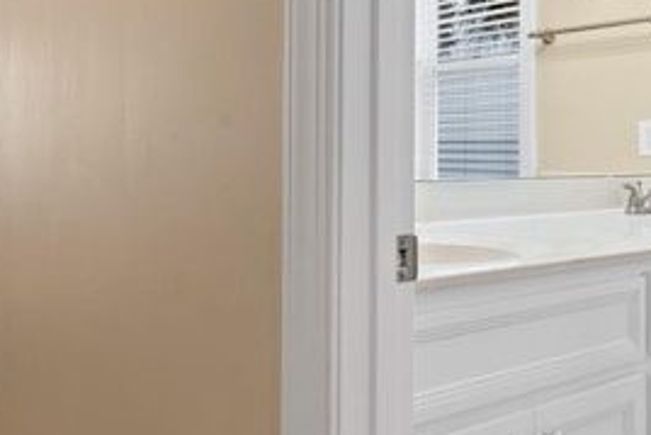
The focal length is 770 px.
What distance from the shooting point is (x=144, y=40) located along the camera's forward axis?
1.18 m

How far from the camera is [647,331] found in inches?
56.8

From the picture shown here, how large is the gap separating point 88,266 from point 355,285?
0.68 m

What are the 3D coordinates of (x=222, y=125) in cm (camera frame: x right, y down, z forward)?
(-14, -13, 102)

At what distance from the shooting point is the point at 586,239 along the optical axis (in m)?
1.67

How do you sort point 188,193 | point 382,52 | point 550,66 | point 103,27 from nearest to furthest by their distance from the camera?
point 382,52
point 188,193
point 103,27
point 550,66

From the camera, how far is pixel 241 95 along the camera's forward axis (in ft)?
3.21

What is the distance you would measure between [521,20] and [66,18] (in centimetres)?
134

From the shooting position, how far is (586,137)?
2.40 metres

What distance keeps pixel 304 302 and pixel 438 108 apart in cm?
132

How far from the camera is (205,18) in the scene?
1.04 m

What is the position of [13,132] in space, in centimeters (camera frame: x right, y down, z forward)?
(-71, -19, 170)

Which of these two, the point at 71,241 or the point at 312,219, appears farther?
the point at 71,241

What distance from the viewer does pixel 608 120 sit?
245 cm

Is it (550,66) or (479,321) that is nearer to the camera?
(479,321)

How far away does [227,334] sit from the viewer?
3.41 feet

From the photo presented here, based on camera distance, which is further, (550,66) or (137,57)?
(550,66)

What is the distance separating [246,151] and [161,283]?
0.31 metres

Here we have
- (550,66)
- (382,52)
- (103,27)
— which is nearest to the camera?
(382,52)

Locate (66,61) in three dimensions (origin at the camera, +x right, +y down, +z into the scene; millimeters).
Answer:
(-499, -300, 1437)

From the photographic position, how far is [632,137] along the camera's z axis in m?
2.50

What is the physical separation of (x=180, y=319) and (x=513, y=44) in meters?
1.47

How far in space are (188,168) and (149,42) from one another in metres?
0.23
